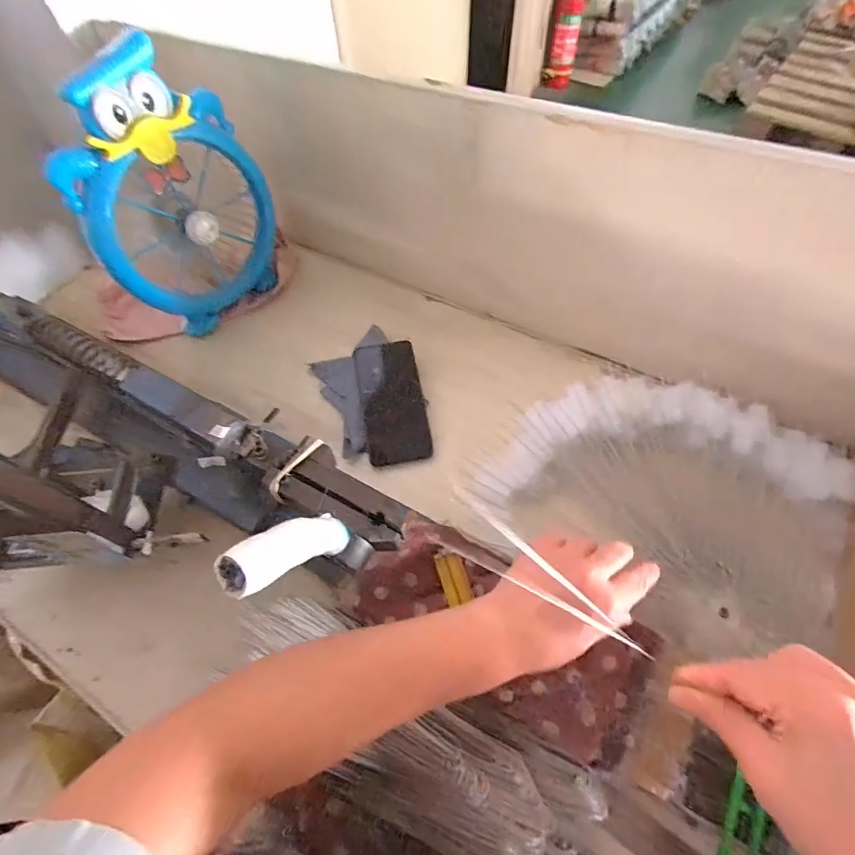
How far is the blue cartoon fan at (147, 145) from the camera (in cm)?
58.2
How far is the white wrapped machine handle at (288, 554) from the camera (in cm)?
27.3
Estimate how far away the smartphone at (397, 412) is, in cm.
56.7
